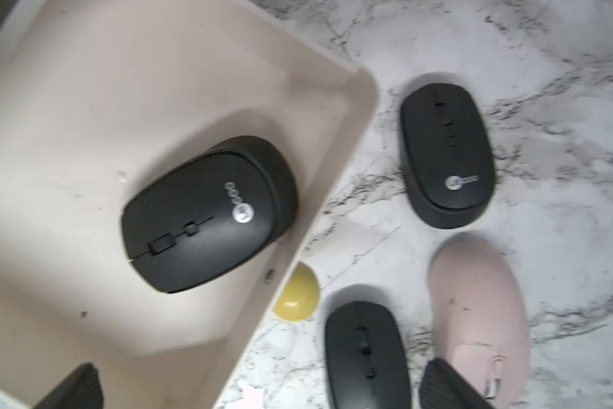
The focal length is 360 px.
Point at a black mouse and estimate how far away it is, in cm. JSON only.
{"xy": [366, 362], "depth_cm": 25.0}
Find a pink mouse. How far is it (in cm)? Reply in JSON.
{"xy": [480, 322], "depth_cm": 23.8}
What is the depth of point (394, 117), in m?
0.275
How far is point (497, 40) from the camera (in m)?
0.274
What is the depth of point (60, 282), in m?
0.232
